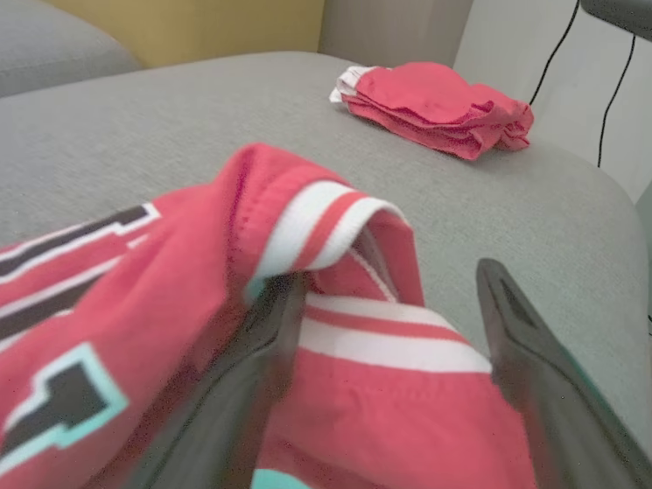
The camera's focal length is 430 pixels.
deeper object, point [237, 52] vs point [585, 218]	Point [237, 52].
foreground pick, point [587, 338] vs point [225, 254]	Point [225, 254].
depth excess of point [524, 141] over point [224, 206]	31.1 centimeters.
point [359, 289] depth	11.0 centimeters.
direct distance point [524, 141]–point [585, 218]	11.0 centimeters.
